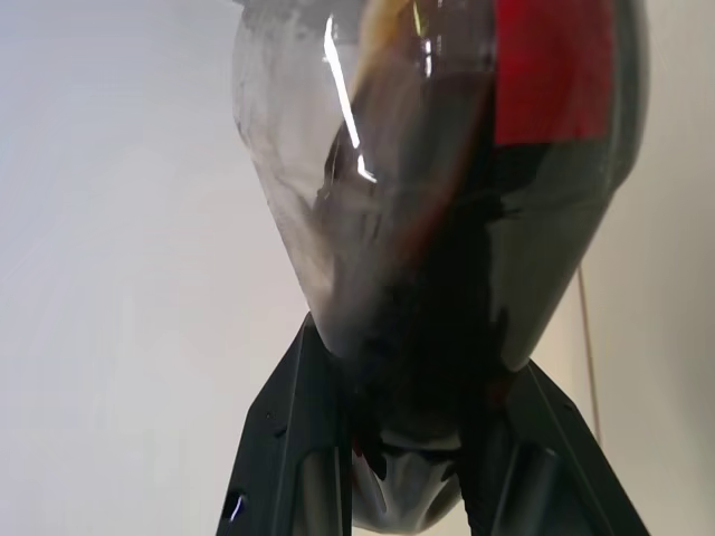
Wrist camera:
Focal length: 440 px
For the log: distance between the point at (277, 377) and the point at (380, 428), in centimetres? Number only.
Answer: 1.8
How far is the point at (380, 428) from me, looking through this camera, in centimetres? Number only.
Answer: 6.9
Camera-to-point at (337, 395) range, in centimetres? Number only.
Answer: 6.7
